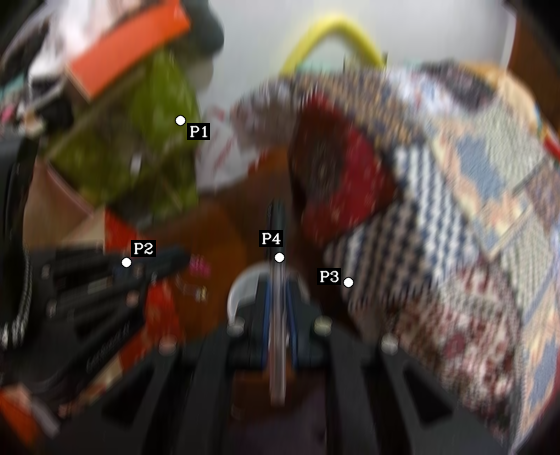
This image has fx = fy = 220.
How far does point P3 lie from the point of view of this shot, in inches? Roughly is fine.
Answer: 12 inches.
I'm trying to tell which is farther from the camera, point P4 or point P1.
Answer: Point P1.
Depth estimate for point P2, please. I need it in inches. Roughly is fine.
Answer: 5 inches.
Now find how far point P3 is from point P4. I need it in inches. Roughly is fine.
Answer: 8 inches.
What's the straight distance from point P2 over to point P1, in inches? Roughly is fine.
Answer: 18 inches.
